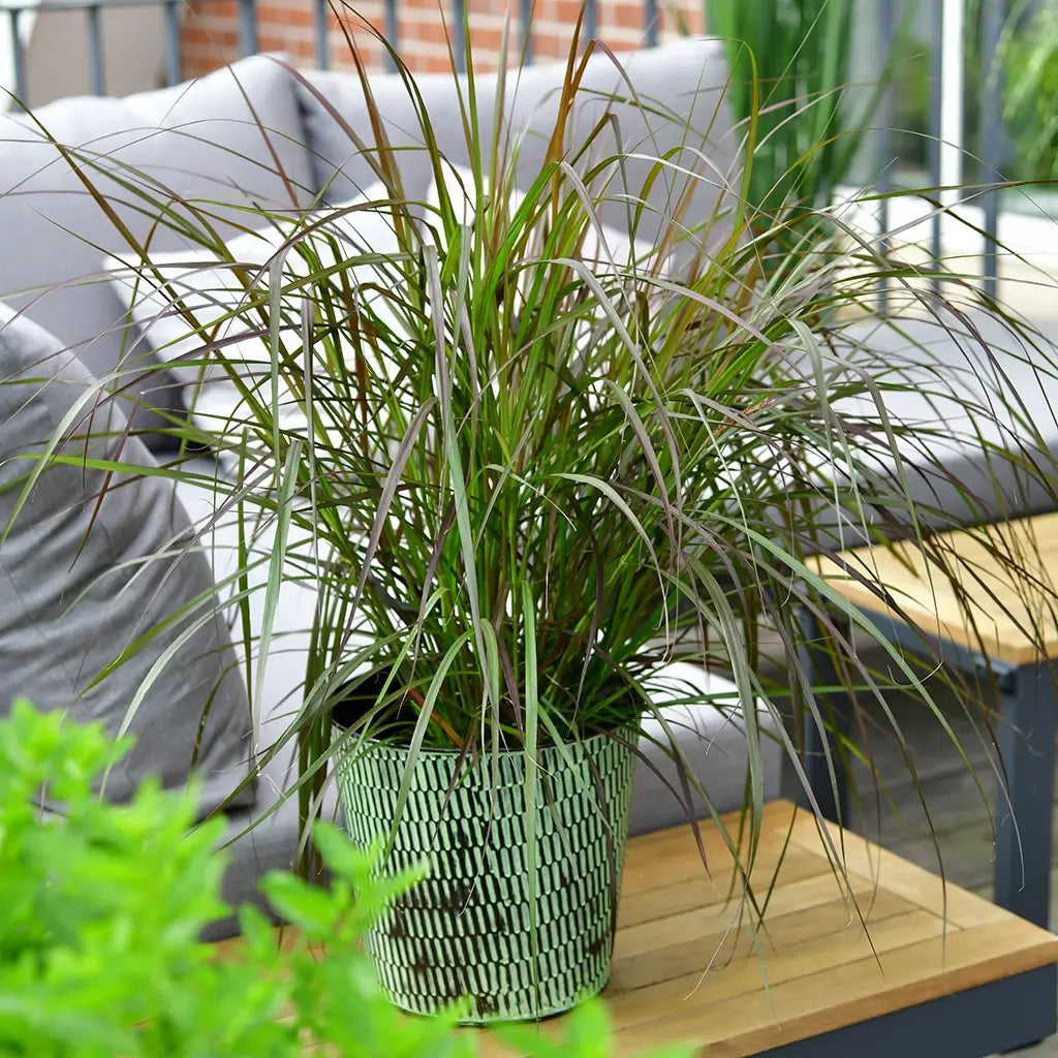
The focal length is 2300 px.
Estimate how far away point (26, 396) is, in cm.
181.6
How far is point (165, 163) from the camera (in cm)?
291.0
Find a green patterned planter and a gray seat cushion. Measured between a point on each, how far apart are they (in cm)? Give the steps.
Green patterned planter: at (494, 877), depth ≈ 168.9 cm
Gray seat cushion: at (285, 682), depth ≈ 221.3 cm
Offset in the image plane ≈ 23.5 cm
Depth offset = 221.3 - 168.9 = 52.4 cm
Total distance = √(offset in the image plane² + depth offset²) = √(23.5² + 52.4²) = 57.4 cm
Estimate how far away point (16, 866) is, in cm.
115.7
